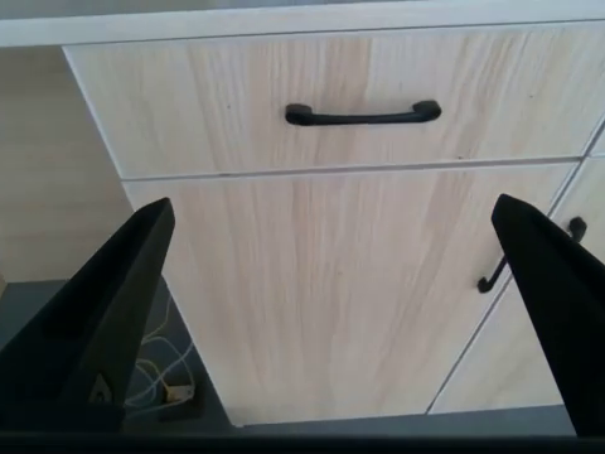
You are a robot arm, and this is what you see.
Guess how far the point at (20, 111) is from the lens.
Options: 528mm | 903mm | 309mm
903mm
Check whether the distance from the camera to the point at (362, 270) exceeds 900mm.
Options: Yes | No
No
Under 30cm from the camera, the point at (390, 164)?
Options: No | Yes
No
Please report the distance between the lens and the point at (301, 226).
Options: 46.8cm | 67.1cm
46.8cm
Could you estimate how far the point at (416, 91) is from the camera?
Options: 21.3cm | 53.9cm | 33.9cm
33.9cm
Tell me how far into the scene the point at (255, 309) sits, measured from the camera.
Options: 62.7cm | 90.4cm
62.7cm
